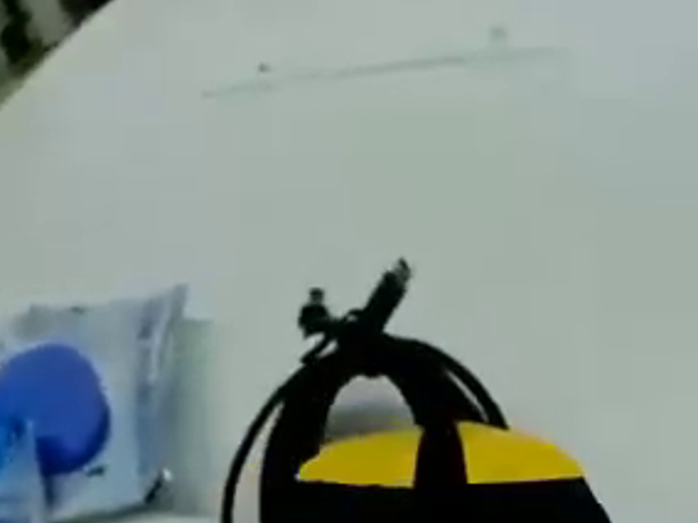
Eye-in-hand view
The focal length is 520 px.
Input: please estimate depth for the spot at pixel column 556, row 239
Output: 22.4 cm
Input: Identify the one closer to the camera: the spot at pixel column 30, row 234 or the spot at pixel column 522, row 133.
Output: The spot at pixel column 522, row 133
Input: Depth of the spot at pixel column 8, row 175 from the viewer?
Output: 45.2 cm
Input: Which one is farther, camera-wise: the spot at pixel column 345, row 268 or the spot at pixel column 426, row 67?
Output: The spot at pixel column 426, row 67
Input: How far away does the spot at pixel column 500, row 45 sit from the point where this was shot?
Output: 34.4 cm
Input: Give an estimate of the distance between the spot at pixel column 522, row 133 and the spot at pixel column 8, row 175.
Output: 48.6 cm
